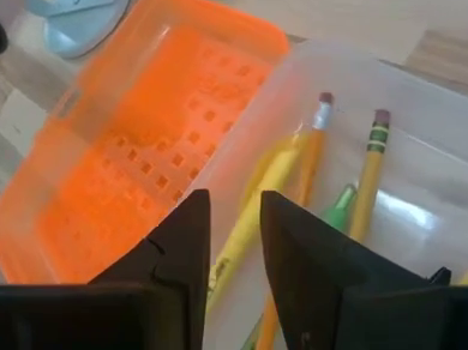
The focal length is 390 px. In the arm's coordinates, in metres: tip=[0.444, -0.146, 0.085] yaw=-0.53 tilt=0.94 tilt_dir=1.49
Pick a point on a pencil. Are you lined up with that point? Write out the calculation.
Pencil: at (379, 131)
Going straight down, the gripper lands at: (323, 254)
Offset right in the picture ≈ 0.036 m
Offset up in the picture ≈ 0.052 m
Picture right, in the arm's axes = (cos(yaw), sin(yaw)) = (cos(-0.53), sin(-0.53)) = (0.863, -0.506)
Picture up, in the arm's axes = (-sin(yaw), cos(yaw)) = (0.506, 0.863)
Move = offset right × picture right + offset up × picture up = 0.036 × (0.863, -0.506) + 0.052 × (0.506, 0.863) = (0.057, 0.027) m
New position = tip + move = (0.444, -0.146) + (0.057, 0.027) = (0.501, -0.119) m
Length of the move = √(0.057² + 0.027²) = 0.063 m
Lined up (within 0.02 m)? 0.063 ≥ 0.02, so no
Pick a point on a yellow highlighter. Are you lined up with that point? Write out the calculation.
Yellow highlighter: at (243, 233)
Going straight down, the gripper lands at: (323, 254)
Offset right in the picture ≈ -0.035 m
Offset up in the picture ≈ 0.012 m
Picture right, in the arm's axes = (cos(yaw), sin(yaw)) = (cos(-0.53), sin(-0.53)) = (0.863, -0.506)
Picture up, in the arm's axes = (-sin(yaw), cos(yaw)) = (0.506, 0.863)
Move = offset right × picture right + offset up × picture up = -0.035 × (0.863, -0.506) + 0.012 × (0.506, 0.863) = (-0.024, 0.028) m
New position = tip + move = (0.444, -0.146) + (-0.024, 0.028) = (0.420, -0.118) m
Length of the move = √((-0.024)² + 0.028²) = 0.037 m
Lined up (within 0.02 m)? 0.037 ≥ 0.02, so no
